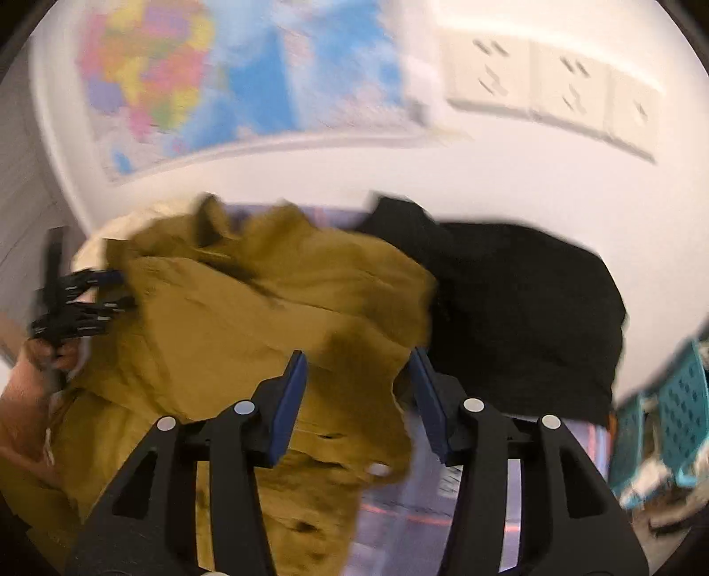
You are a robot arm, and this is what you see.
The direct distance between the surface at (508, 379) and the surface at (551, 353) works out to 0.046 m.
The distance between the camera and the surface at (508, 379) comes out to 0.192 m.
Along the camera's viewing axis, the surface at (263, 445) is 0.062 m out.
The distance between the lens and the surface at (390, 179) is 0.326 m.
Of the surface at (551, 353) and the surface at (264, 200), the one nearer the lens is the surface at (551, 353).
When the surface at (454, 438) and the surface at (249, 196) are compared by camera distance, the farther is the surface at (249, 196).
